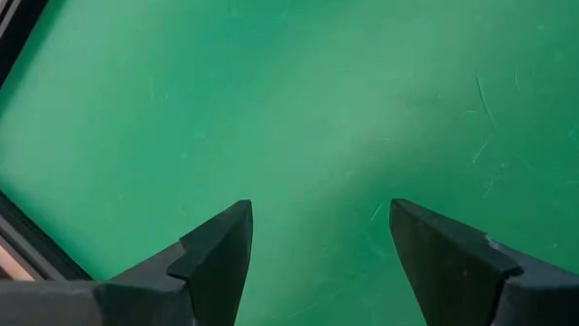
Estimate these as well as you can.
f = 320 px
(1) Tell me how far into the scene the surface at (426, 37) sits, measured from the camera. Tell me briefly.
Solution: It's about 20.8 centimetres away.
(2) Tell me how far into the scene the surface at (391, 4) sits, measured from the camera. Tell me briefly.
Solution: It's about 21.4 centimetres away.
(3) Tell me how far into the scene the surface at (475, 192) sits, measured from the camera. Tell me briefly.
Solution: It's about 19.6 centimetres away.
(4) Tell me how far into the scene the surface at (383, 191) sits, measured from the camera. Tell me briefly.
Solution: It's about 20.9 centimetres away.
